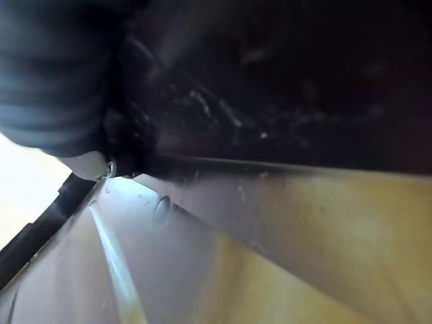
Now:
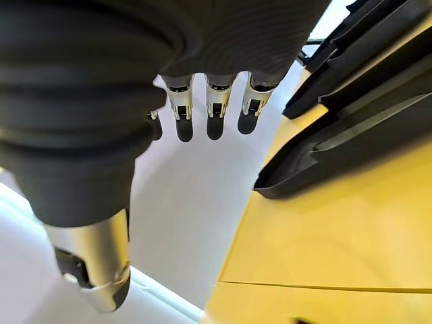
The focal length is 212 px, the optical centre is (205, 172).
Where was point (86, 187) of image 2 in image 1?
on the gripper
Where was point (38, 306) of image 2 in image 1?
out of view
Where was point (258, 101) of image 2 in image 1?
moved
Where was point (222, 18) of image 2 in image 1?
moved
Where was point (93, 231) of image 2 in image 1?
moved
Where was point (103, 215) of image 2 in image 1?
on the gripper
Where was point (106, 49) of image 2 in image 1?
on the gripper
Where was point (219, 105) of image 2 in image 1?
moved
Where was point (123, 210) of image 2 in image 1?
on the gripper
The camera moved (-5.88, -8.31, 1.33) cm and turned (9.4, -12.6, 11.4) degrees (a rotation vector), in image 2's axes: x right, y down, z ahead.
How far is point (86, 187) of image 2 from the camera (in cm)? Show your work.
Same point in image 1: it moves with the camera, so can't triangulate
Depth by eye ≈ 5.9 cm
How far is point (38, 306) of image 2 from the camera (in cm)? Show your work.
Same point in image 1: out of view, so can't triangulate
Depth by eye ≈ 45.2 cm
